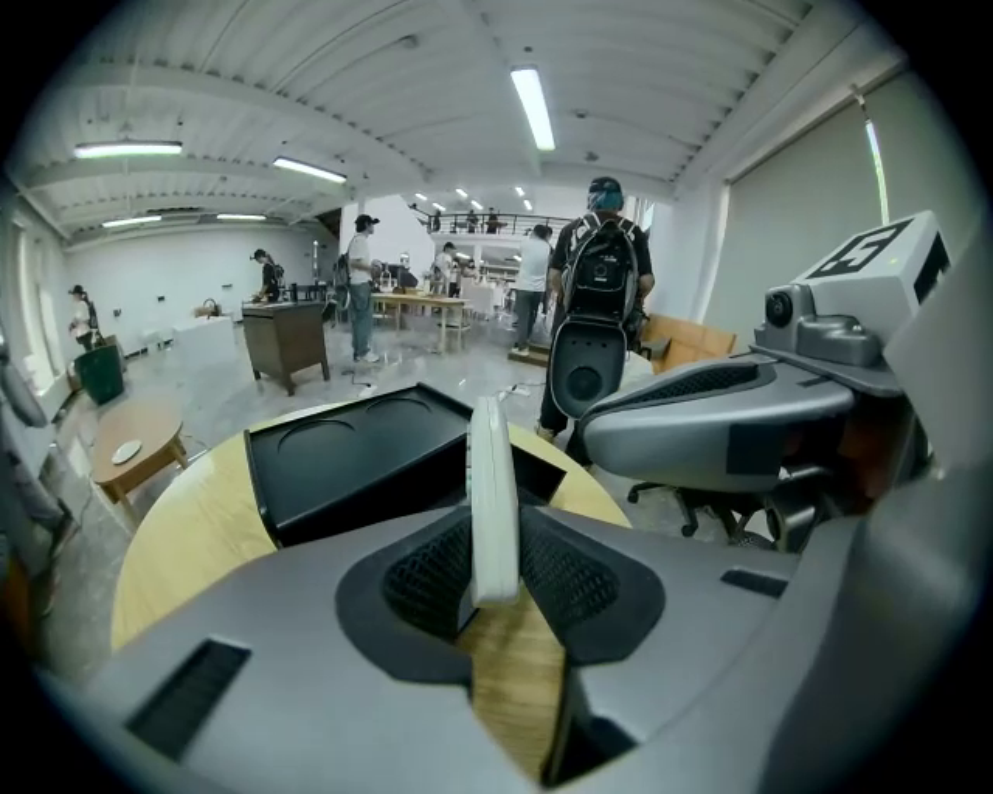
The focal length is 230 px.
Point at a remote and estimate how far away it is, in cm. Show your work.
Pixel: (491, 493)
Edges: (470, 501), (517, 499)
Span in the image = √((517 - 470)² + (501 - 499)²) = 47 px
Real span ≈ 2.0 cm
Distance from the camera = focal length × real span / span in the image = 230 × 2.0 / 47 = 9.8 cm
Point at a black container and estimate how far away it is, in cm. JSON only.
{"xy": [368, 456], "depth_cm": 21.0}
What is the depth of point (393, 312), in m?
4.148
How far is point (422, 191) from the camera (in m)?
3.466
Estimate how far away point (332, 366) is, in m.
2.432
